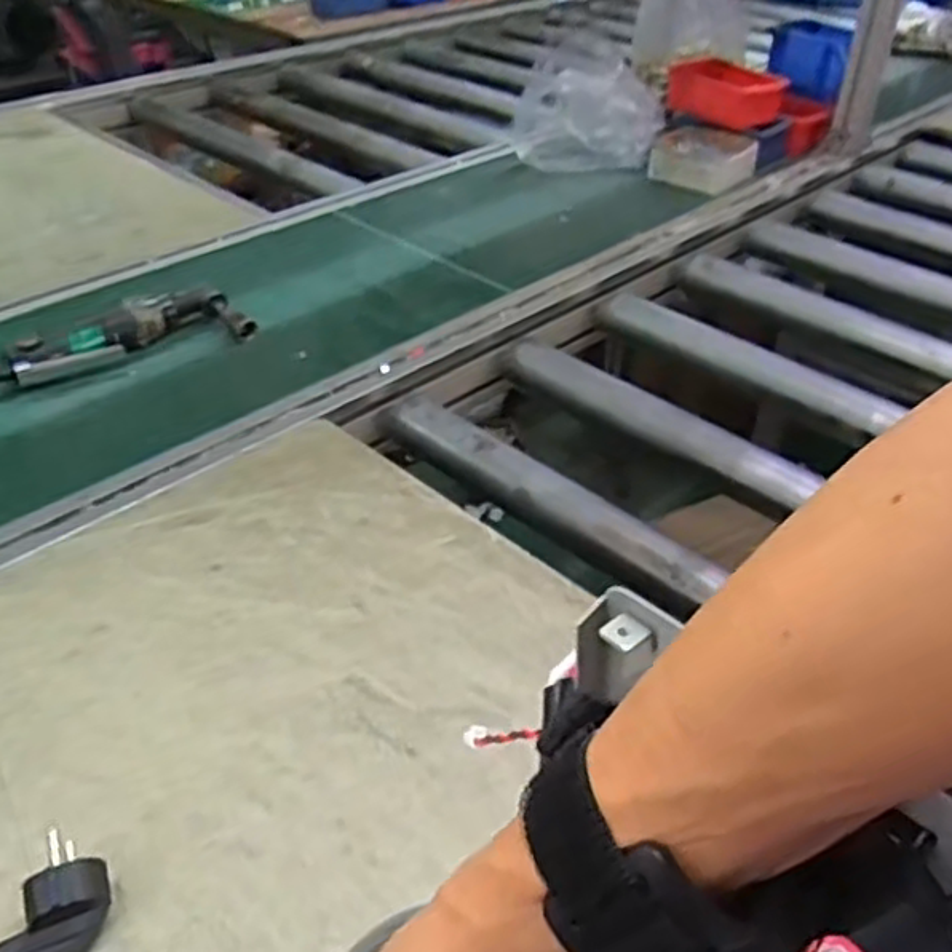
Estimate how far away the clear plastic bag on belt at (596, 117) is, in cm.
129.7
